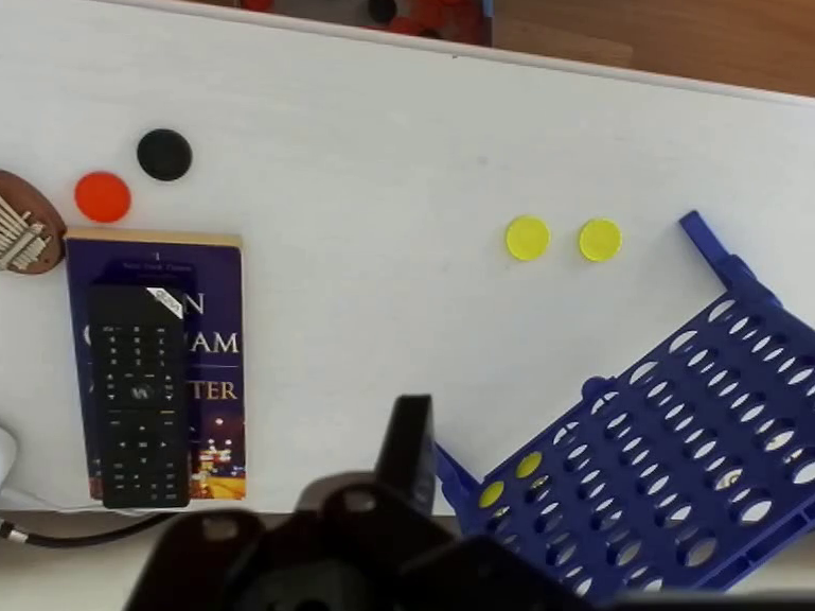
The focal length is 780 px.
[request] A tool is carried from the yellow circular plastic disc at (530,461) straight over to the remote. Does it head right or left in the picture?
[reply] left
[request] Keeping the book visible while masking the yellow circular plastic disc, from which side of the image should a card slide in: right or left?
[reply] right
